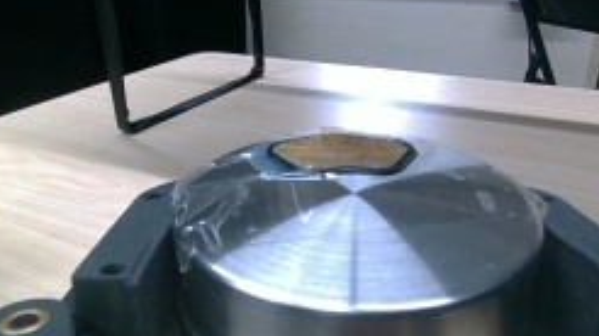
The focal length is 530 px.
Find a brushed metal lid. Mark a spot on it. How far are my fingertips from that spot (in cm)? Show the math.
Where the fingertips would meet: pixel (340, 216), depth ~ 11.2 cm
Brushed metal lid: pixel (359, 239), depth ~ 7.8 cm
Ahead = object depth - fingertip depth = 7.8 - 11.2 = -3.4 cm
Right of the fingertips ~ 0.0 cm
Down from the fingertips ~ 0.2 cm
Total distance = sqrt(ahead**2 + right**2 + down**2) = sqrt((-3.4)**2 + 0.0**2 + 0.2**2) = 3.4 cm
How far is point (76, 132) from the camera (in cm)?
53.1
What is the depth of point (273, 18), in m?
1.832
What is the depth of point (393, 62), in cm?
168.0
